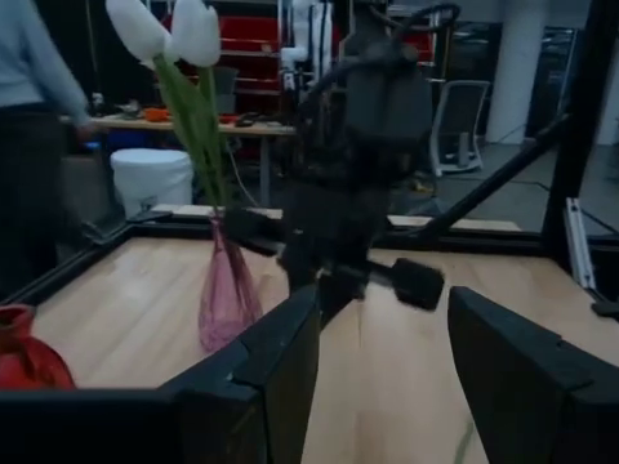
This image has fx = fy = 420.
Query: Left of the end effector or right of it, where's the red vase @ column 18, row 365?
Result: left
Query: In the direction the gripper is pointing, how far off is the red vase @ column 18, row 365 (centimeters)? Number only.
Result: 14.7
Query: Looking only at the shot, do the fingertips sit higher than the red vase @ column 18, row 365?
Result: yes
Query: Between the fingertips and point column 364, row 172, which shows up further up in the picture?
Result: point column 364, row 172
